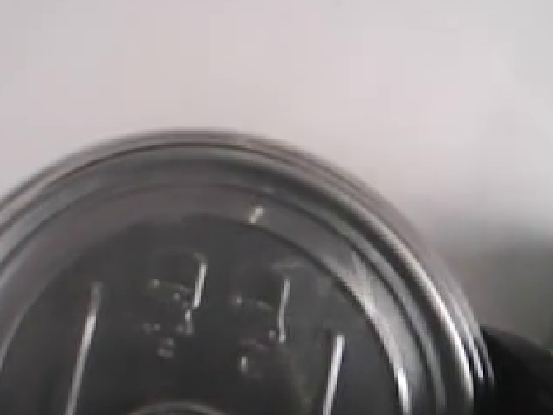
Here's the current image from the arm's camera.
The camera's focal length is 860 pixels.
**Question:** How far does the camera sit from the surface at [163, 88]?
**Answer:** 41.1 cm.

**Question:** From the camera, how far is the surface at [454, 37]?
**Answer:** 43.1 cm.

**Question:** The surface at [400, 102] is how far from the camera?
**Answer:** 41.9 cm.

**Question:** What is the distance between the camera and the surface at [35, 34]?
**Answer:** 41.3 cm.

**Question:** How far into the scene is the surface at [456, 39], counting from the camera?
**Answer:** 43.1 cm.

